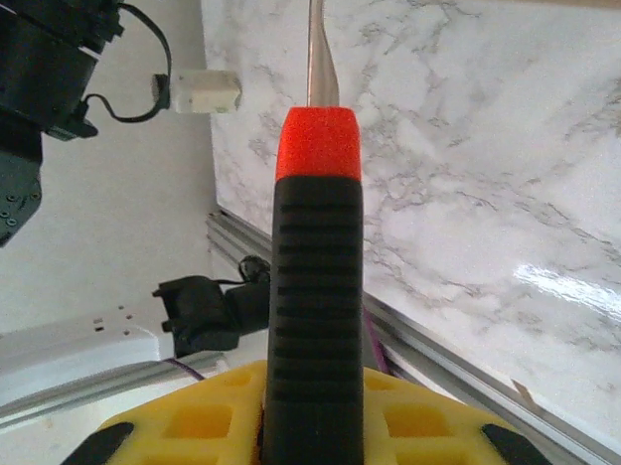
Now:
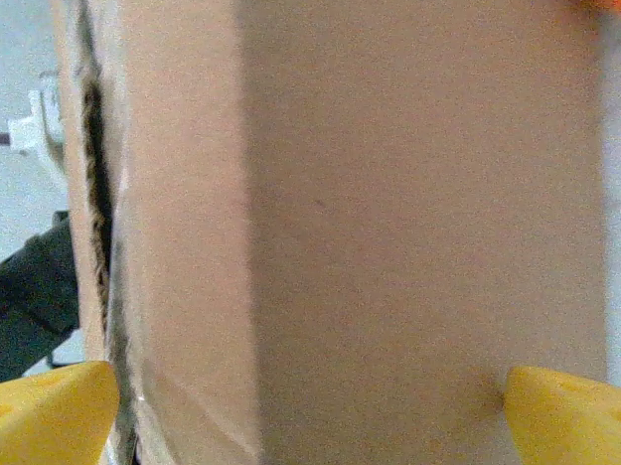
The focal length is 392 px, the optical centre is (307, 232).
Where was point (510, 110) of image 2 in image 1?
out of view
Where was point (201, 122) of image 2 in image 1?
out of view
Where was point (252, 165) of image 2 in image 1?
out of view
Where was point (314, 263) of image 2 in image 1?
out of view
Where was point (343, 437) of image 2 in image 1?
out of view
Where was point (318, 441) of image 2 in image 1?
out of view
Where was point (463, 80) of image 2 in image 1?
out of view
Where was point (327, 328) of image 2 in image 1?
out of view
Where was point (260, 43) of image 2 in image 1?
out of view
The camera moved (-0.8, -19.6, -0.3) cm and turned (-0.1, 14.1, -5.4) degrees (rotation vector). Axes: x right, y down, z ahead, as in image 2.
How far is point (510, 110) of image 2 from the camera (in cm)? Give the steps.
Same point in image 1: out of view, so can't triangulate
Depth ≈ 11.9 cm
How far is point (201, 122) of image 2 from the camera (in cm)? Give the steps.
Same point in image 1: out of view, so can't triangulate
Depth ≈ 8.0 cm
